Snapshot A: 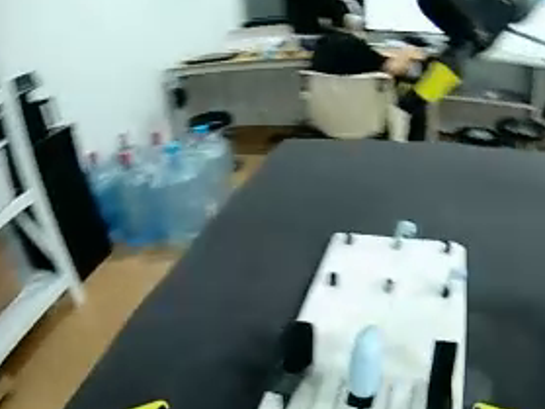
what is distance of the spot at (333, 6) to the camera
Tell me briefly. About 230.7 centimeters from the camera.
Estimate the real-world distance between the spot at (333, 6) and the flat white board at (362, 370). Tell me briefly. Around 245.6 centimeters.
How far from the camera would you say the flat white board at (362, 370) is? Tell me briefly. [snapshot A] Looks like 26.8 centimeters.
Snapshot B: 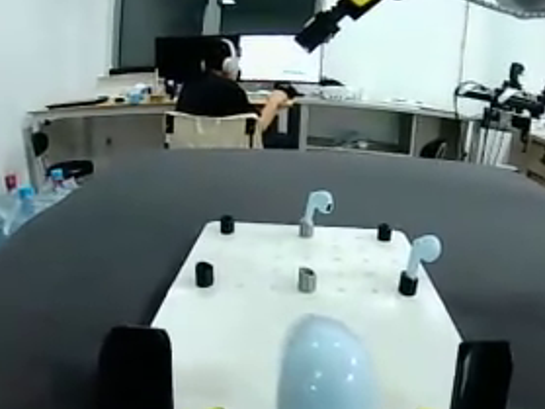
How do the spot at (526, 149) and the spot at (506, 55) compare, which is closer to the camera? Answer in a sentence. The spot at (526, 149) is nearer.
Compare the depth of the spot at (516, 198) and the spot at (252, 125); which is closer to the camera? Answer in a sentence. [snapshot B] The closer one is the spot at (516, 198).
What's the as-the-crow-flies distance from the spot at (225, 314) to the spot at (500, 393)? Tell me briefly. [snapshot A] 27.8 centimeters or so.
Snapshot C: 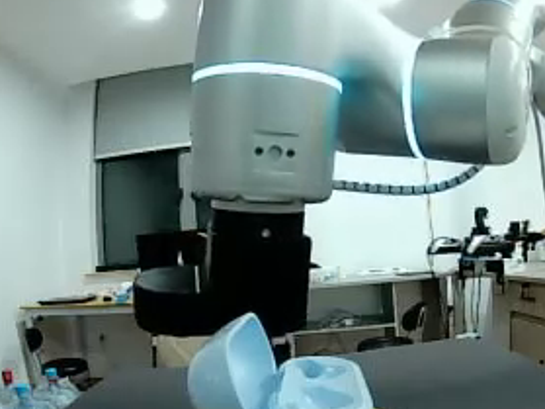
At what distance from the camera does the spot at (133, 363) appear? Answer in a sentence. I'd estimate 266.3 centimeters.
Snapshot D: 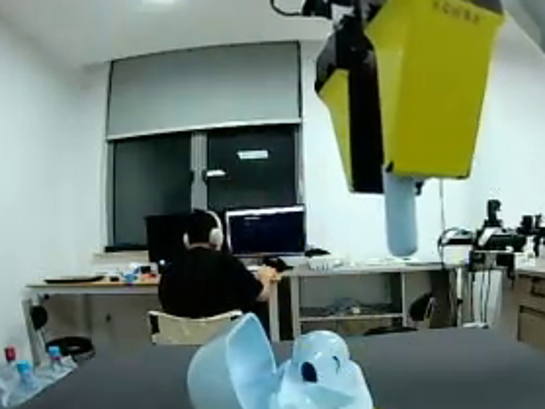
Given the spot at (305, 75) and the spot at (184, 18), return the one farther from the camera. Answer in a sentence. The farther one is the spot at (305, 75).
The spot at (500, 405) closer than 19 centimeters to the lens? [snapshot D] No
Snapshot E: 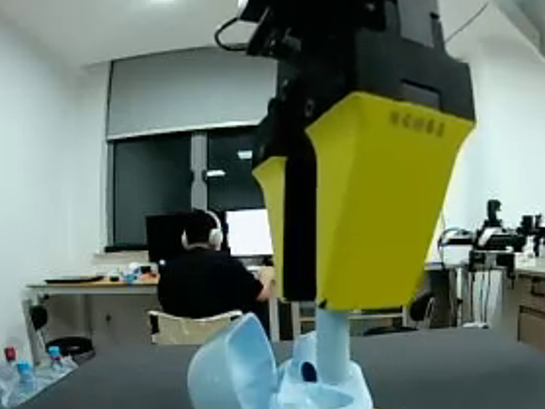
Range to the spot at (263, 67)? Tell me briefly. About 310.2 centimeters.
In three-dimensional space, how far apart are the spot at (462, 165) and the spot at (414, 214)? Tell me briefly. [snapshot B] Just about 32.9 centimeters.
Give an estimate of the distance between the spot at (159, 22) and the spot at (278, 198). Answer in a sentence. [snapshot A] It's about 242.5 centimeters.
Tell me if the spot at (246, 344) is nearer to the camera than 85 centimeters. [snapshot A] Yes
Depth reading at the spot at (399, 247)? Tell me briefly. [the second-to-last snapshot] Around 8.9 centimeters.
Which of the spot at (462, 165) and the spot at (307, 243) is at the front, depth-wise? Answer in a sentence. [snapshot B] The spot at (307, 243) is nearer.
